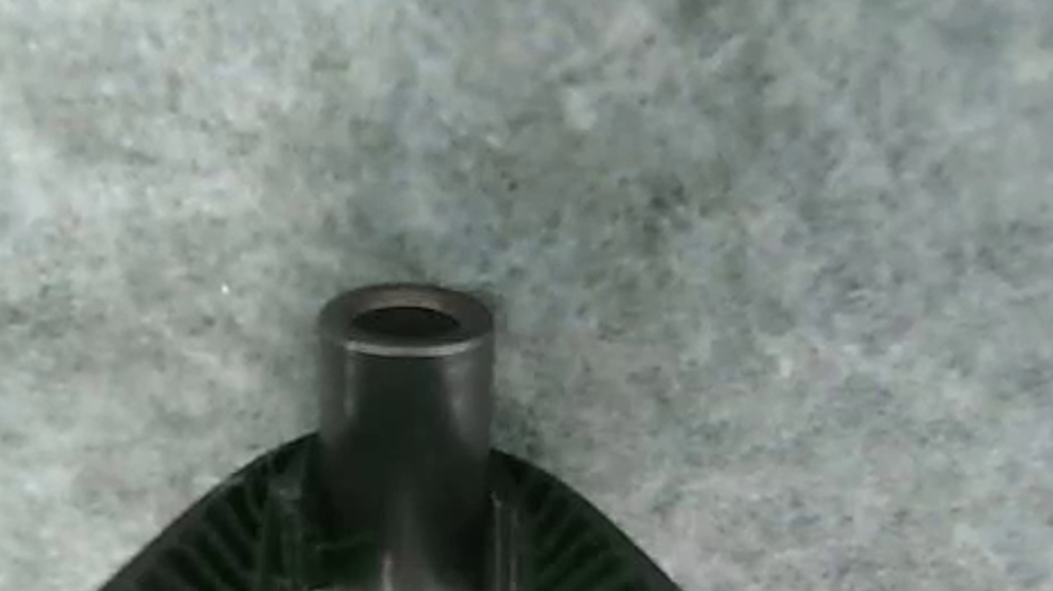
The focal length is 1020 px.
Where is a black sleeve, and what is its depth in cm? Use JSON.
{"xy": [403, 421], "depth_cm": 10.2}
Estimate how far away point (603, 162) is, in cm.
11.0
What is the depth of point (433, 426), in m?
0.10
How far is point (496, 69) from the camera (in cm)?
10.7
